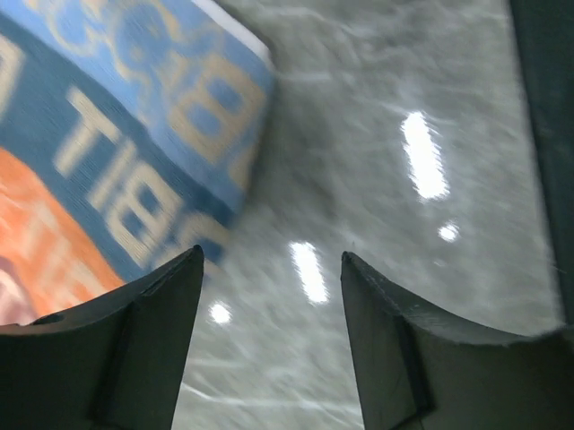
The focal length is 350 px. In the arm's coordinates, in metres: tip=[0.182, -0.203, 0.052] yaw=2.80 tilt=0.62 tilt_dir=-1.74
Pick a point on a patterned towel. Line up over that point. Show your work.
Patterned towel: pixel (134, 98)
Going straight down, the gripper lands at: (285, 227)
Gap right in the picture: about -0.080 m
Gap up in the picture: about 0.067 m
Picture right, in the arm's axes = (cos(yaw), sin(yaw)) = (cos(2.80), sin(2.80)) = (-0.942, 0.335)
Picture up, in the arm's axes = (-sin(yaw), cos(yaw)) = (-0.335, -0.942)
Move = gap right * picture right + gap up * picture up = -0.080 * (-0.942, 0.335) + 0.067 * (-0.335, -0.942) = (0.053, -0.090) m
New position = tip + move = (0.182, -0.203) + (0.053, -0.090) = (0.235, -0.293) m
Distance to move = sqrt(0.053^2 + (-0.090)^2) = 0.104 m
Lined up to begin with (within 0.02 m)? 0.104 >= 0.02, so no
